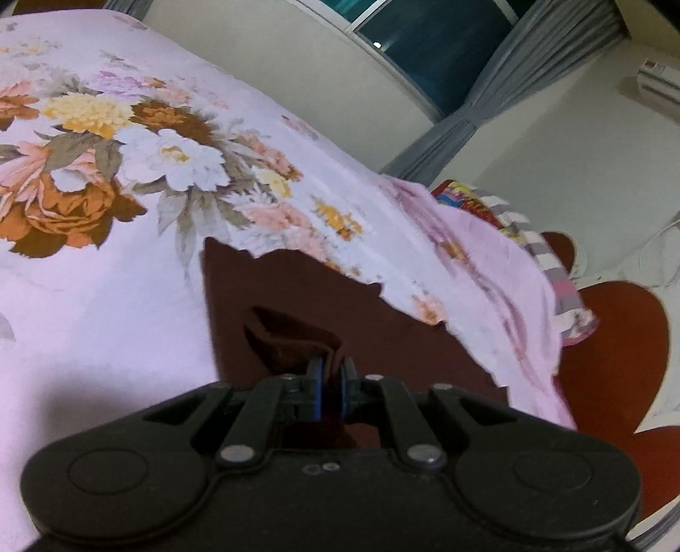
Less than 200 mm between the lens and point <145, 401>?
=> yes
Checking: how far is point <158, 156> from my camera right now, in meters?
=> 0.248 m
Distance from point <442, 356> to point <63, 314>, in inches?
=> 14.9 in
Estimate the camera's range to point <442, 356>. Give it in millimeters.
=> 368 mm
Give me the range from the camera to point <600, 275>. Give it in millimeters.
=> 958 mm
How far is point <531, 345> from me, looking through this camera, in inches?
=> 29.1 in
